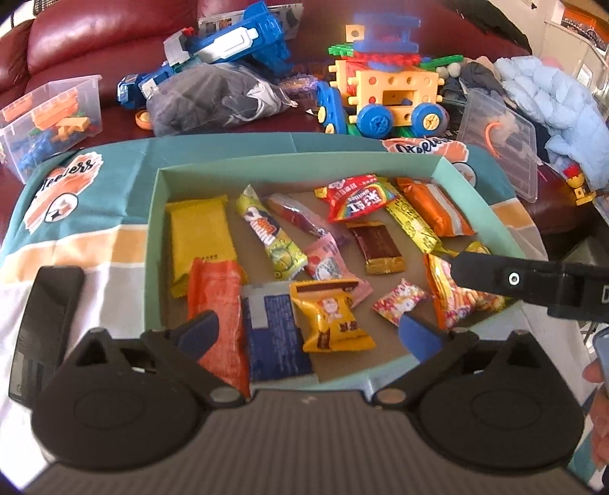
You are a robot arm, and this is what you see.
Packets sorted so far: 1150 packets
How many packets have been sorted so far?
1150 packets have been sorted so far.

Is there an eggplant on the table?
No

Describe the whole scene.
A shallow green box of colourful wrapped sweets and snacks sits on a table with a patterned cloth, with a black phone-like device beside it. Behind the table, a dark red sofa is cluttered with toys, clothes and clear plastic tubs. Dark gripper parts fill the bottom of the view.

Quick one: depth of the surface at [205, 48] in inches? Roughly is fine.
approx. 21 inches

please estimate depth for the yellow bar packet at [200, 232]
(in inches) Roughly is fine.
approx. 10 inches

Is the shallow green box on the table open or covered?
Open

